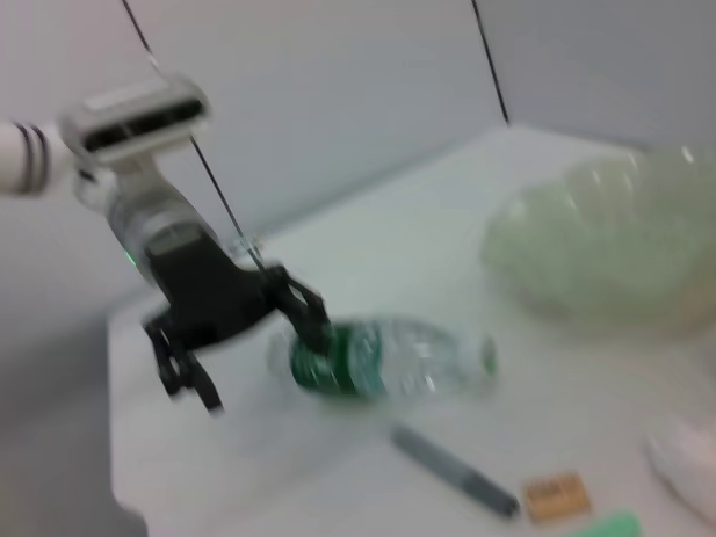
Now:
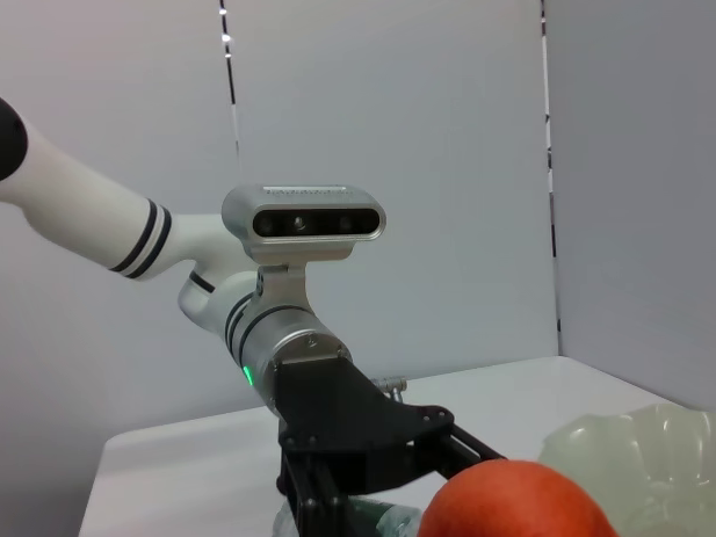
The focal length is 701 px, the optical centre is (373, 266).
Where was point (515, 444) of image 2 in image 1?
[470, 223]
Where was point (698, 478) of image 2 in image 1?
[630, 208]
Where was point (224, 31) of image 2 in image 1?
out of view
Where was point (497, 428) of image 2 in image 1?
[453, 212]
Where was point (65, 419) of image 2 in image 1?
[64, 308]
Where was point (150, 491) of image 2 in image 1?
hidden
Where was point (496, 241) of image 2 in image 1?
[416, 23]
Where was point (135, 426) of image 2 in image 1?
[130, 296]
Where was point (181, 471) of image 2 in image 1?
hidden
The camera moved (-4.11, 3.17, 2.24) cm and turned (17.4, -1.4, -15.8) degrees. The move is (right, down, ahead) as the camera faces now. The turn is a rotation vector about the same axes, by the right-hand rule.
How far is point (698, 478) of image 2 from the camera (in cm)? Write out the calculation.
Match in image 1: (630, 208)
Lens distortion: small
With the camera's turn undone = (630, 208) rotated by (-17.4, 1.4, 15.8) degrees = (636, 501)
Disparity in x = 636 - 698 = -62 px
Pixels from centre = 636 - 373 = 263 px
Depth = (focal length · move right - pixels from centre · move ahead) / disparity = (701 · (-4.11) - 263 · 2.24) / (-62) = (-2881.11 - 589.12) / (-62) = -3470.23 / (-62) = 56.0 cm
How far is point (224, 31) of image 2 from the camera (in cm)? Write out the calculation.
Match in image 1: out of view, so can't triangulate
Depth ≈ 83.8 cm
